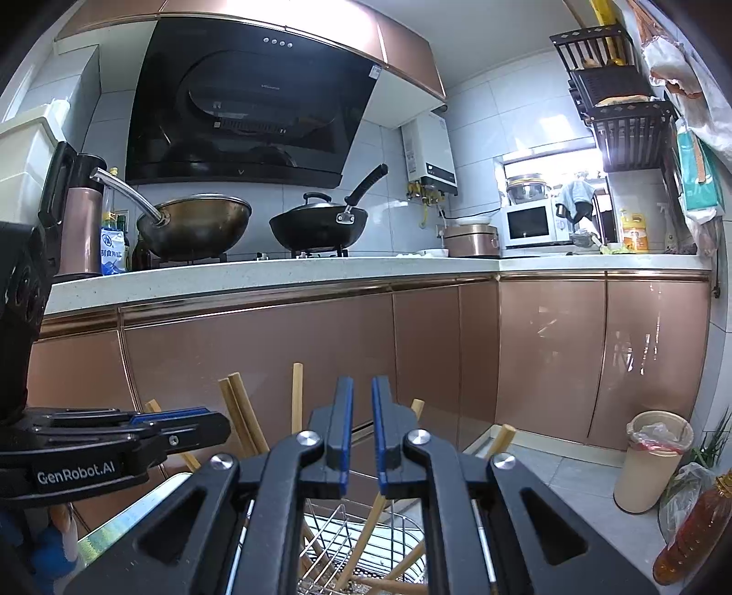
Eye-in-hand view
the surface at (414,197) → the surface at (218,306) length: 1.39 m.
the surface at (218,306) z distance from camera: 0.42 m.
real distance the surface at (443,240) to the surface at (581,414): 1.16 m.
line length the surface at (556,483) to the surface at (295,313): 1.05 m.
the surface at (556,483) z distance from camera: 0.69 m.
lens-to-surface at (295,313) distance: 0.51 m.
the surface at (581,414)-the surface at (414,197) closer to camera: The surface at (581,414).
